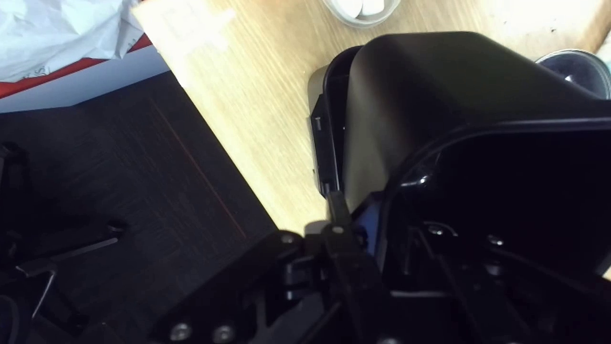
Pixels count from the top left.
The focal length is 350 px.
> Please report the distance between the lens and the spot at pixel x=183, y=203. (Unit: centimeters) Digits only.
123.5
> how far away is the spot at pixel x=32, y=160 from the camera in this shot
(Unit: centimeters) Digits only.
112.8
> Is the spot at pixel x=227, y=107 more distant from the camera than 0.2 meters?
Yes
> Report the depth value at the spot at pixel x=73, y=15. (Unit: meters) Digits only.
0.471
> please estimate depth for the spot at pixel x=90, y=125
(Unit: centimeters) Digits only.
112.8
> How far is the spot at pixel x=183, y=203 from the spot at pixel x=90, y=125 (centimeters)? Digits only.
38.4
